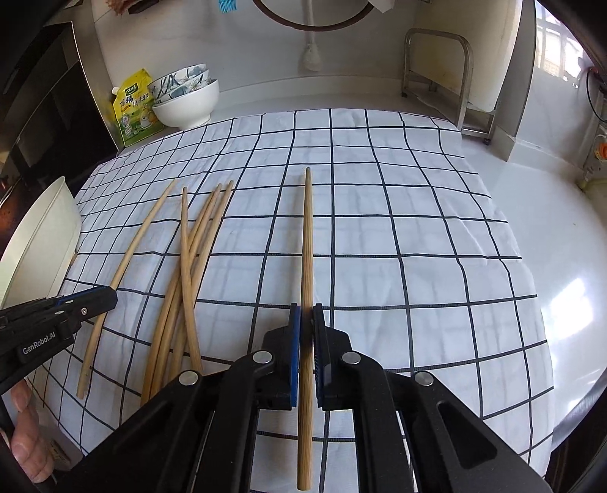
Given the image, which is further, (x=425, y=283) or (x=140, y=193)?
(x=140, y=193)

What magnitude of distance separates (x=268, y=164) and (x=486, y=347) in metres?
0.253

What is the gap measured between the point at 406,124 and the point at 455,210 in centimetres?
14.3

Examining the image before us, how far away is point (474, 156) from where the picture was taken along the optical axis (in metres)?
0.230

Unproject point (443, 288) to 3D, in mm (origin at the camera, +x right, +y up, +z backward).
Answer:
(91, -19, -133)

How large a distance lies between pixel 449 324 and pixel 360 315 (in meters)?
0.058

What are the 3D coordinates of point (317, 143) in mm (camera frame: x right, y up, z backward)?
(15, 136, -250)

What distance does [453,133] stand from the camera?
0.718 feet

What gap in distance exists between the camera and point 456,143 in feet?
0.733

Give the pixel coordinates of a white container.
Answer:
(42, 235)

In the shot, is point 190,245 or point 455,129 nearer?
point 190,245

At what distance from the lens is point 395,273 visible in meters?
0.145

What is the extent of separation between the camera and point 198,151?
0.898 feet

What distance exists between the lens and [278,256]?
0.162 meters

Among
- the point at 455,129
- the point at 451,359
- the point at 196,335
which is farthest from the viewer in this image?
the point at 455,129

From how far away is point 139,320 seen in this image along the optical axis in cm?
14.0

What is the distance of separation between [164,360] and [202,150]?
0.270 meters

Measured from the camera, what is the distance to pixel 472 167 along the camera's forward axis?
212 mm
